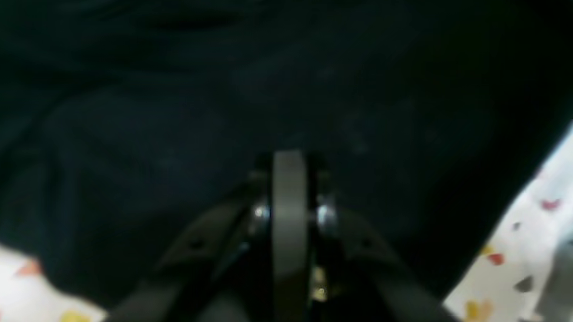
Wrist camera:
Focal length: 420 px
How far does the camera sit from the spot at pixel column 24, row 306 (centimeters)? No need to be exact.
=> 17 centimeters.
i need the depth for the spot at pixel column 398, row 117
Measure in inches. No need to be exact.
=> 8 inches.
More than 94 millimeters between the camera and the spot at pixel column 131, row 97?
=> Yes.
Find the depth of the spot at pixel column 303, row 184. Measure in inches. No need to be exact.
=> 4 inches.
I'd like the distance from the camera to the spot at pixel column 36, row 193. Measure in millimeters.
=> 174 millimeters.
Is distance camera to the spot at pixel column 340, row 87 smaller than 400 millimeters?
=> Yes.
